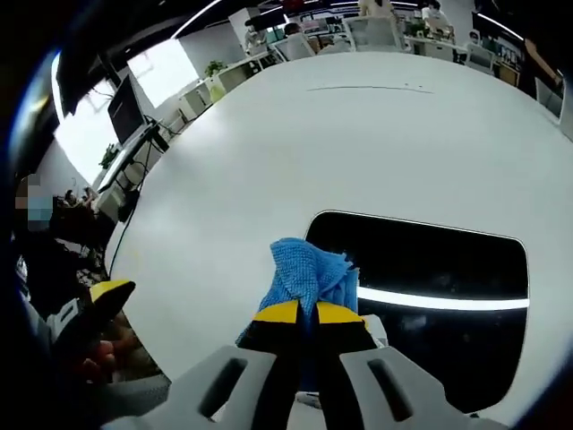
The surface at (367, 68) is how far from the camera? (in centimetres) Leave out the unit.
42.3
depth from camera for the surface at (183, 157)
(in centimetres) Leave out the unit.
39.5
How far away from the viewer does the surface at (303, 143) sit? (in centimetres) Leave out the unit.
25.2
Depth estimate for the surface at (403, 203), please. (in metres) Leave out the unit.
0.156
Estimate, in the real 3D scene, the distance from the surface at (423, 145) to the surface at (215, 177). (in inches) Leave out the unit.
12.0
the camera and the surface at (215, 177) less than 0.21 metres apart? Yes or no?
No.
